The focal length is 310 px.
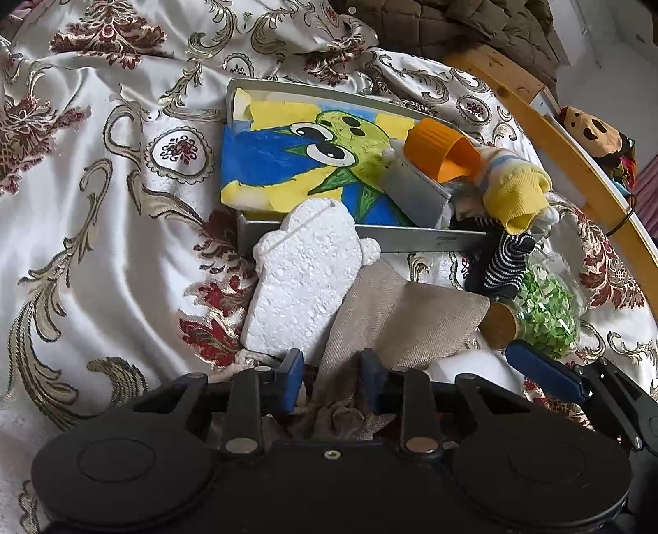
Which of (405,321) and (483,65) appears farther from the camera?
(483,65)

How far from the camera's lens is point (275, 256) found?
163mm

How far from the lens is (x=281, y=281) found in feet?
0.545

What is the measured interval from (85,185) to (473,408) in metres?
0.234

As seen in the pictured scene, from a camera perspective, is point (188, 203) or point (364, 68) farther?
point (364, 68)

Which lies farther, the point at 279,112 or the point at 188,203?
the point at 279,112

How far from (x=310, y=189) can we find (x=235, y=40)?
11.27 inches

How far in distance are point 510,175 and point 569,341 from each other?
18.7 cm

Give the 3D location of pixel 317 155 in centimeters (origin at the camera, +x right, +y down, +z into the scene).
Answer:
(-1.7, -13.4, 30.5)

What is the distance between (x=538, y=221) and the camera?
0.257 m

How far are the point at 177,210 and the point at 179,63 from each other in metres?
0.249

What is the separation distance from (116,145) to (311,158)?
0.635 ft

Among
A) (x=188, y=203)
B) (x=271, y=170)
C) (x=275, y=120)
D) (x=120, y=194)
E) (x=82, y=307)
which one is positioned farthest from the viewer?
(x=275, y=120)

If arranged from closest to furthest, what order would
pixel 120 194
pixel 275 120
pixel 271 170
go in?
1. pixel 120 194
2. pixel 271 170
3. pixel 275 120

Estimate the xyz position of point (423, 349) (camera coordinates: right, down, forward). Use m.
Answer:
(0.048, 0.036, 0.156)

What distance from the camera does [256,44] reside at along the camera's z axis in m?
0.343

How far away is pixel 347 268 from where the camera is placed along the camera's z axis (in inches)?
7.40

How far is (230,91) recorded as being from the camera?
0.283 metres

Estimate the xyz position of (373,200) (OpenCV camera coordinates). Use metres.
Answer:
(0.039, -0.080, 0.291)

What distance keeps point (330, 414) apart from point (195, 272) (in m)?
0.111

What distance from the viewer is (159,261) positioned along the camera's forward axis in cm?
15.8

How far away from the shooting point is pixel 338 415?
0.456 feet

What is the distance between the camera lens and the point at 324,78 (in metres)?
0.442
